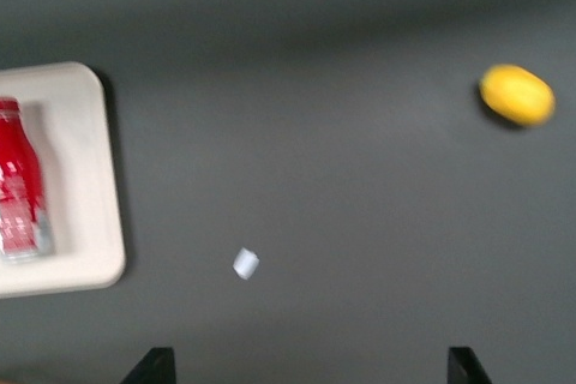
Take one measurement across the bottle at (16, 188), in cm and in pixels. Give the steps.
Real span ≈ 19.6 cm
Opposite edges: (3, 97), (26, 259)
Span in the image = √((26 - 3)² + (259 - 97)²) = 164 px
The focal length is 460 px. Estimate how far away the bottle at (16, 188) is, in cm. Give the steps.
Depth = focal length · real span / span in the image = 460 · 19.6 / 164 = 55.0 cm
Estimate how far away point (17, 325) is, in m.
0.578
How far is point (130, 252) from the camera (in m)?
0.571
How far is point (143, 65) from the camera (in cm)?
56.8
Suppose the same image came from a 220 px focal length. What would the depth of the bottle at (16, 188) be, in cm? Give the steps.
Depth = focal length · real span / span in the image = 220 · 19.6 / 164 = 26.3 cm
